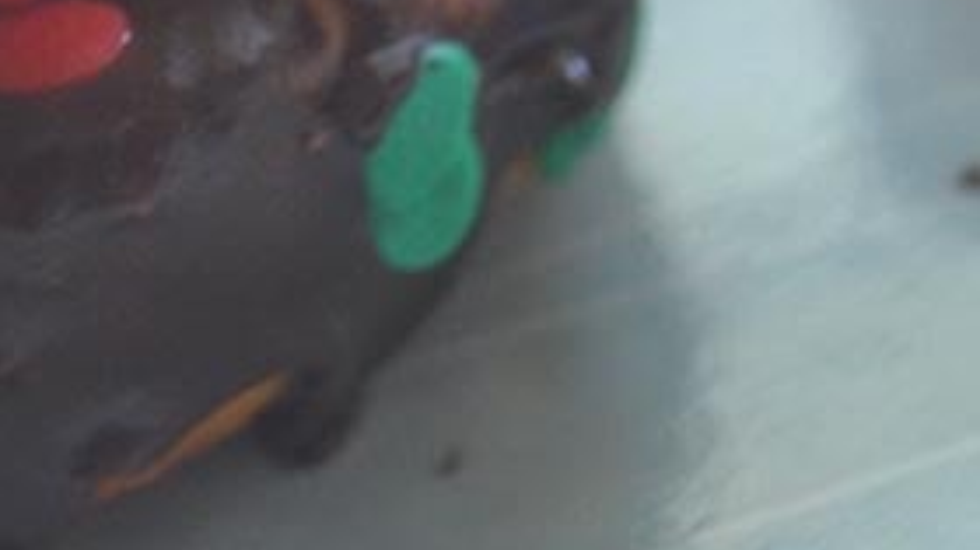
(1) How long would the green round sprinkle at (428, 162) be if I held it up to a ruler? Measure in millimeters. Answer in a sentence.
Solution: The real-world length of the green round sprinkle at (428, 162) comes to approximately 10 mm.
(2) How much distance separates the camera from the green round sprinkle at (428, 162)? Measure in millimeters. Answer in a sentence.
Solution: Measured from the camera, the green round sprinkle at (428, 162) is 239 mm away.
